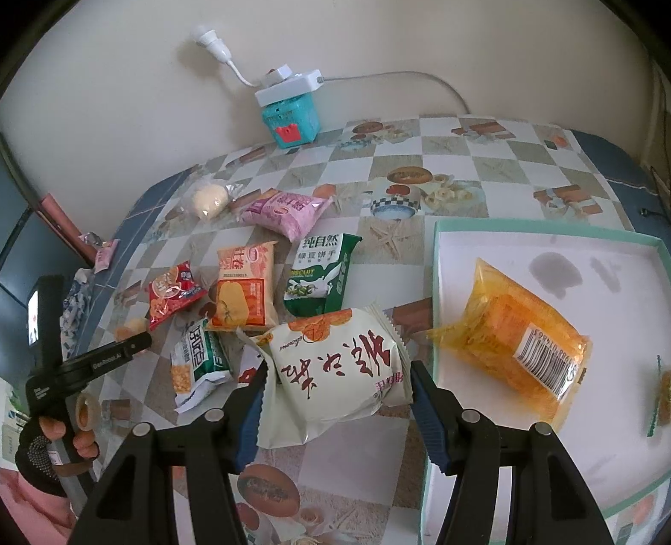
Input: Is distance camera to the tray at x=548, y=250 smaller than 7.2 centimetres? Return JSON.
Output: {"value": false}
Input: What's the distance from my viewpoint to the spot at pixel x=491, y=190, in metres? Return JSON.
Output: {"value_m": 0.243}
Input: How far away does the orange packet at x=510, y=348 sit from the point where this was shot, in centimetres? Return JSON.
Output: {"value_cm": 10.9}
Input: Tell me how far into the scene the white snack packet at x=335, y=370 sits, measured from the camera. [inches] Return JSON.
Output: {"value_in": 3.9}
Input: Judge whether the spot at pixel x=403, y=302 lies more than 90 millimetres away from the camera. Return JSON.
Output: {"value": true}
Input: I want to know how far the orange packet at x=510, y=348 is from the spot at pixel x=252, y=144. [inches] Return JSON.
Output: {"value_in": 23.1}
